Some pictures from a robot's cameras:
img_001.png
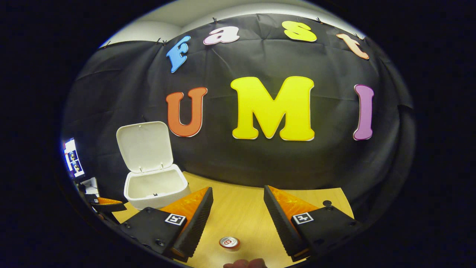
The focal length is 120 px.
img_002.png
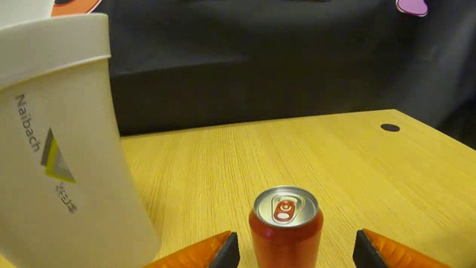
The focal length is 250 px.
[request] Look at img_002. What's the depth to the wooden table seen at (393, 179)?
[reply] 12.8 in
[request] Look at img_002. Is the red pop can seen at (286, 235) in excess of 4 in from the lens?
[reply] Yes
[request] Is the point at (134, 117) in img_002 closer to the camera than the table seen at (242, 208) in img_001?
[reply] No
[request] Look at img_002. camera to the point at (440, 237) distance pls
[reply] 7.6 in
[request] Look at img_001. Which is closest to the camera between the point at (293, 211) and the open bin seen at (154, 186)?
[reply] The point at (293, 211)
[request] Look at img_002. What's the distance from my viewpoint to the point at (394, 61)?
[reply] 21.5 in
